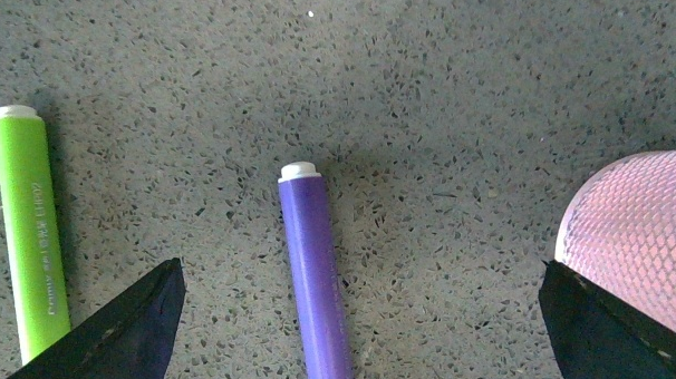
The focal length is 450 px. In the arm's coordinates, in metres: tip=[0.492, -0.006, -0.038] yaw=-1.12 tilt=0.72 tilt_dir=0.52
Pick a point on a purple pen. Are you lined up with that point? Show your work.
Purple pen: pixel (302, 190)
Where the gripper would land if lowered straight down: (349, 276)
Error right in the picture ≈ -0.016 m
Error up in the picture ≈ 0.028 m
Picture right, in the arm's axes = (cos(yaw), sin(yaw)) = (cos(-1.12), sin(-1.12)) = (0.436, -0.900)
Picture up, in the arm's axes = (-sin(yaw), cos(yaw)) = (0.900, 0.436)
Move = error right * picture right + error up * picture up = -0.016 * (0.436, -0.900) + 0.028 * (0.900, 0.436) = (0.018, 0.027) m
Target = tip + move = (0.492, -0.006) + (0.018, 0.027) = (0.510, 0.021) m
Length of the move = sqrt(0.018^2 + 0.027^2) = 0.032 m
Lined up (within 0.02 m)? 0.032 >= 0.02, so no
